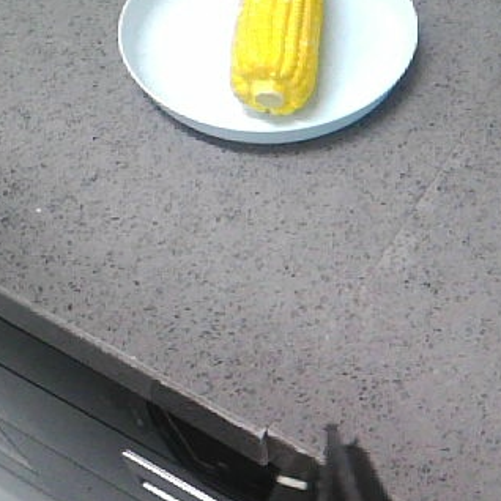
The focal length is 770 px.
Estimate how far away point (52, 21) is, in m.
0.511
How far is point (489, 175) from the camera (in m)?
0.443
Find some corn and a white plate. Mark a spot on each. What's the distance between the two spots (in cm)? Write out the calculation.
Corn: at (276, 43), depth: about 43.4 cm
White plate: at (178, 18), depth: about 50.6 cm
Gap across the image: about 7.8 cm
Depth gap = 50.6 - 43.4 = 7.2 cm
Total distance = sqrt(gap across the image^2 + depth gap^2) = sqrt(7.8^2 + 7.2^2) = 10.6 cm
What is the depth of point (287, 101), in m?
0.443
